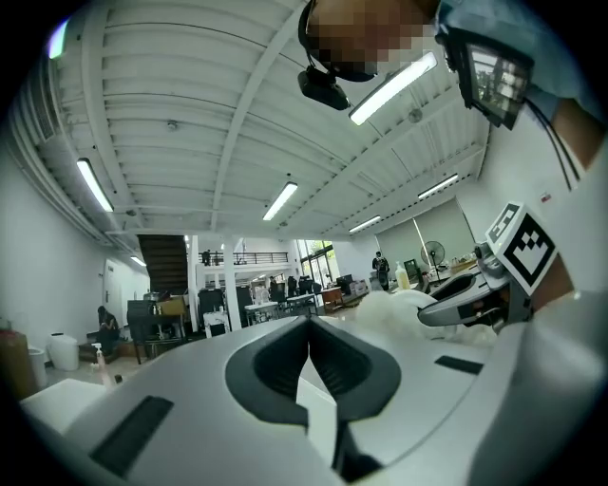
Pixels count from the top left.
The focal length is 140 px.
Question: Please determine how far apart point (x=177, y=246) and point (x=176, y=269) are. Report lengths in feet. Roughly is fine. Digits only.
Answer: 3

Question: Which is the more faraway one, point (x=177, y=246) or point (x=230, y=167)?
Answer: point (x=177, y=246)

Question: Not the pixel distance, the real one: how far is point (x=199, y=190) from point (x=230, y=167)? Report lengths in feet. Roughly is fine. Digits only.
Answer: 3

Question: Can you tell me which is farther away, point (x=184, y=233) or point (x=199, y=190)?
Answer: point (x=184, y=233)

